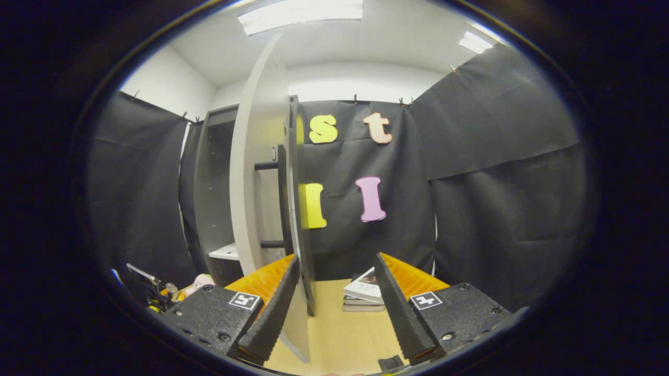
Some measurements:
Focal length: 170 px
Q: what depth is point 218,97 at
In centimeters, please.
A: 129.8 centimeters
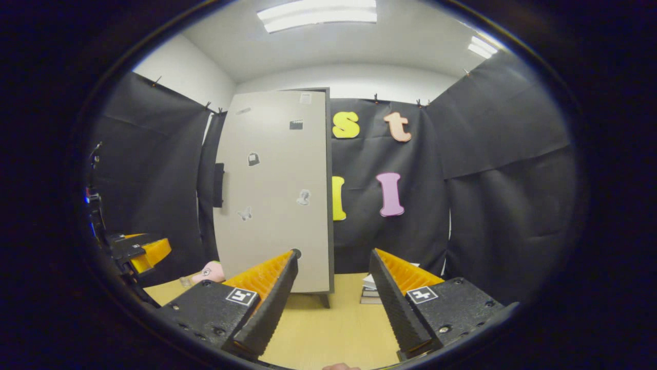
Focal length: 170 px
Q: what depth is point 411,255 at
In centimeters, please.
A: 92.3 centimeters
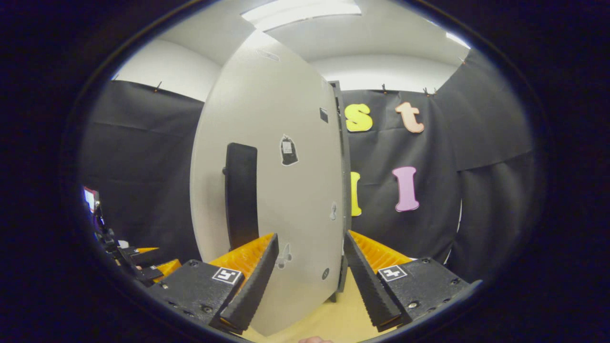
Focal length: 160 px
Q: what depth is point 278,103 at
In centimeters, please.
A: 22.7 centimeters
